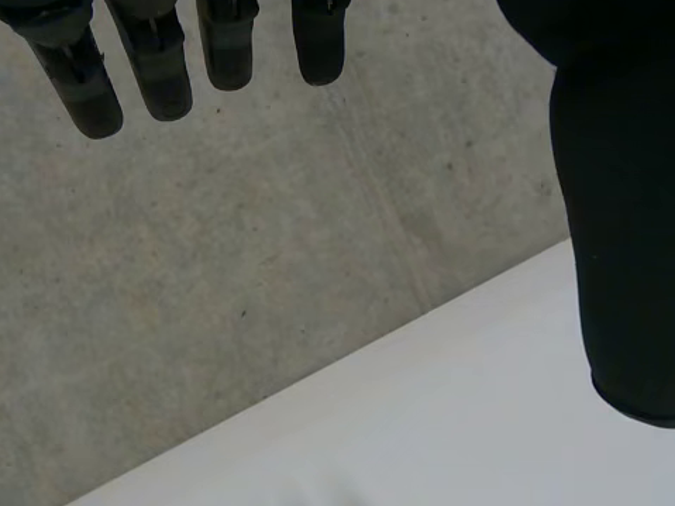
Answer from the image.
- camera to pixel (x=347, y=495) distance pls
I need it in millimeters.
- The camera is 396 mm from pixel (x=347, y=495).
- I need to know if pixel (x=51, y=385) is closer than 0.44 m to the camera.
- no
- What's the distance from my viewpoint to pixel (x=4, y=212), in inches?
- Close to 22.4 in.
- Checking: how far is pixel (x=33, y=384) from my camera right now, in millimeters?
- 571 mm or so.
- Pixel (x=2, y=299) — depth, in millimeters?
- It's 566 mm away.
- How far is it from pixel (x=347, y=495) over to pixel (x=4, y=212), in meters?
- Approximately 0.446 m.
